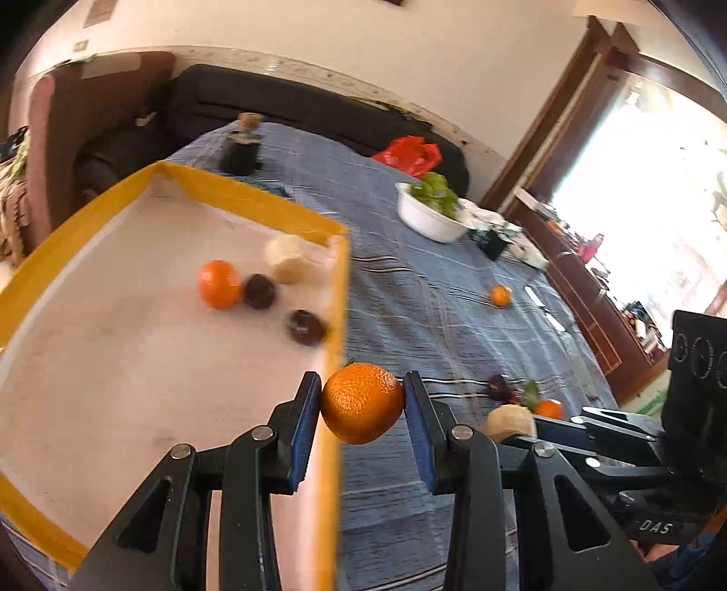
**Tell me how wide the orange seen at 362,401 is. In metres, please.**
roughly 0.035 m

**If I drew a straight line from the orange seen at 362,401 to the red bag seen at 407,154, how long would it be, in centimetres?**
Best guess: 120.2 cm.

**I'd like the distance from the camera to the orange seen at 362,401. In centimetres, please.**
Around 10.5 cm.

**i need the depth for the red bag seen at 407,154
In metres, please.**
Close to 1.069 m.

